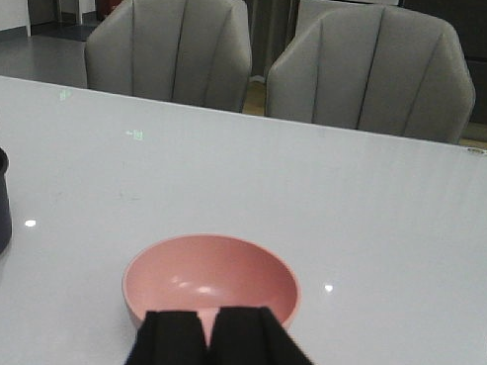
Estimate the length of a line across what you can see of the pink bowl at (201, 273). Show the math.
True span: about 13.6 cm
Opposite edges: (122, 287), (298, 287)
Span in pixels = 298 - 122 = 176 px
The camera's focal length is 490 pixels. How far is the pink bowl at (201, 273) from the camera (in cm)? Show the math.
Depth = focal length * true span / span in pixels = 490 * 13.6 / 176 = 37.9 cm
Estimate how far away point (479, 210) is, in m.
0.63
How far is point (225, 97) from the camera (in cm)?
129.6
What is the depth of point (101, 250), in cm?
49.7
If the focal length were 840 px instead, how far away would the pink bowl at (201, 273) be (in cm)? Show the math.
Depth = focal length * true span / span in pixels = 840 * 13.6 / 176 = 64.9 cm
